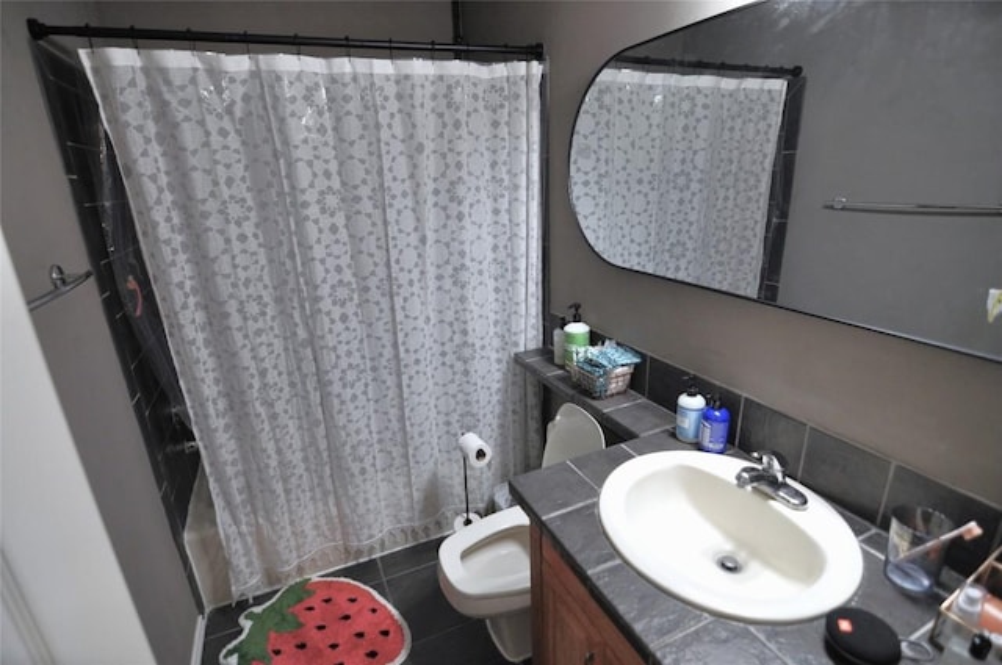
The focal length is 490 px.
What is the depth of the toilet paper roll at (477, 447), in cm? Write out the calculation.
Opposite edges: (462, 433), (486, 464)
Real size ≈ 15.7 cm
Size in the image = √((486 - 462)² + (464 - 433)²) = 39 px
Depth = focal length · real size / size in the image = 490 · 15.7 / 39 = 197.3 cm
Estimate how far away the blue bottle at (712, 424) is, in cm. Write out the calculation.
Opposite edges: (718, 396), (710, 452)
Real size ≈ 14.9 cm
Size in the image = √((718 - 710)² + (452 - 396)²) = 57 px
Depth = focal length · real size / size in the image = 490 · 14.9 / 57 = 128.1 cm
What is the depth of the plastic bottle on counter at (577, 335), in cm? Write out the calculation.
Opposite edges: (570, 304), (572, 363)
Real size ≈ 21.6 cm
Size in the image = √((572 - 570)² + (363 - 304)²) = 59 px
Depth = focal length · real size / size in the image = 490 · 21.6 / 59 = 179.4 cm
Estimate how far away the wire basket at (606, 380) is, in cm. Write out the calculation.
Opposite edges: (569, 375), (632, 375)
Real size ≈ 20.8 cm
Size in the image = 632 - 569 = 63 px
Depth = focal length · real size / size in the image = 490 · 20.8 / 63 = 161.8 cm
